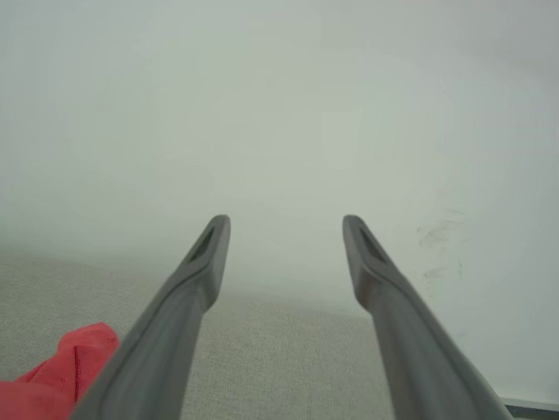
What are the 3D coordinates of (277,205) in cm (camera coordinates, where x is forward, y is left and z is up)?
(60.3, 0.4, 1.0)

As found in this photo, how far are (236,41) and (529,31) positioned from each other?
0.534 meters

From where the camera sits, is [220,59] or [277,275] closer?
[220,59]

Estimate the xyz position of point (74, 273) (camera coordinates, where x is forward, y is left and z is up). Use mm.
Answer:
(454, 332, -102)

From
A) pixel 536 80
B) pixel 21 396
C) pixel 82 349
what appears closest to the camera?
pixel 21 396

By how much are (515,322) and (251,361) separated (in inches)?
25.48

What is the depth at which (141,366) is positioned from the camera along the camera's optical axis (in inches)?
2.30

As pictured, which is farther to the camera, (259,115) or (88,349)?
(259,115)

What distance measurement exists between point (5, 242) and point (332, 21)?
36.15 inches

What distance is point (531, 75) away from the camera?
49.4 cm

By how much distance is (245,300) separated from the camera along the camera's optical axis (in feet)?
1.525

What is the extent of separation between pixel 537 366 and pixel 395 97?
28.93 inches

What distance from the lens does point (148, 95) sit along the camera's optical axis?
56.8 cm

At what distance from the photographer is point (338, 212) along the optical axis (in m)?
0.594

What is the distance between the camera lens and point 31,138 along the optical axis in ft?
2.017

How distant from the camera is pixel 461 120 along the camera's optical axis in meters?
0.527

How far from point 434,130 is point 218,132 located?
0.426 metres

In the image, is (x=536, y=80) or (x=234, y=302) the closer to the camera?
(x=234, y=302)

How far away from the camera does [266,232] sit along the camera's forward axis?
0.621 m

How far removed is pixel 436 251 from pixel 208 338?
493 mm

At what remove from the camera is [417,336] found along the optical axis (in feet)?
0.203

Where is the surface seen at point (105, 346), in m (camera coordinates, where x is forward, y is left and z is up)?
(0.287, 0.178, -0.139)

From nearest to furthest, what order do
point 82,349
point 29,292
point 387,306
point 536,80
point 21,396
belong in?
point 387,306 → point 21,396 → point 82,349 → point 29,292 → point 536,80
